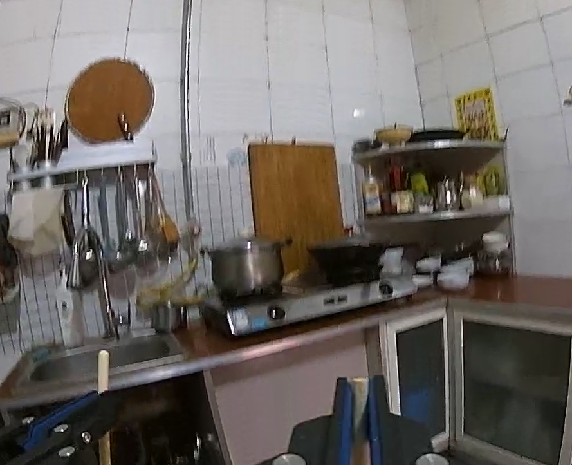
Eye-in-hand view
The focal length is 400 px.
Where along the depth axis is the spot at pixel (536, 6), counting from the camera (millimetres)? Approx. 1382 mm
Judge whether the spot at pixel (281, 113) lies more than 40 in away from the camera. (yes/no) Yes
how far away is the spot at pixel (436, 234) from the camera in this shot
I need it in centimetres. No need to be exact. Approx. 192 cm
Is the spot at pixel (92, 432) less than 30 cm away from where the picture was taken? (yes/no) Yes
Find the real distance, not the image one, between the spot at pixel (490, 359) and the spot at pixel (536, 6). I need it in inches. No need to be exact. Approx. 64 in
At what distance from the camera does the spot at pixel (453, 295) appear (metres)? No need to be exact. Approx. 1.38 m
